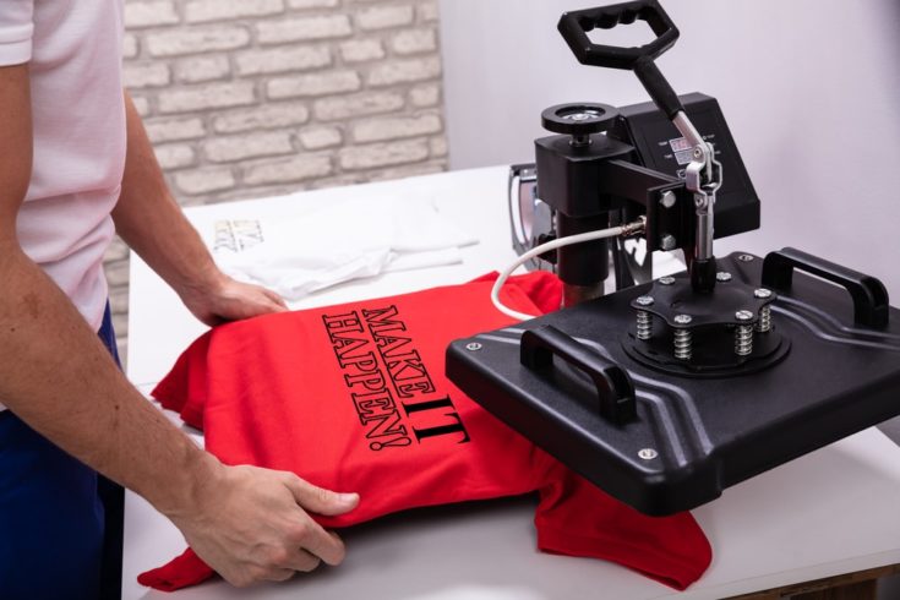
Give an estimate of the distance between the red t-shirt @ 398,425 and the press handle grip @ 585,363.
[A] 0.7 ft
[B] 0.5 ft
[A] 0.7 ft
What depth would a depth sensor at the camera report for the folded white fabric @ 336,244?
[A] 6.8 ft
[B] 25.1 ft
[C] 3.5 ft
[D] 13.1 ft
[A] 6.8 ft
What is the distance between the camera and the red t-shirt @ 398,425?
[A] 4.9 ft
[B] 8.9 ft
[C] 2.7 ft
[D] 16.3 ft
[A] 4.9 ft
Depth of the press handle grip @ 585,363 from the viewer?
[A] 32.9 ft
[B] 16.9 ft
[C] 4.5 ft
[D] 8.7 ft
[C] 4.5 ft
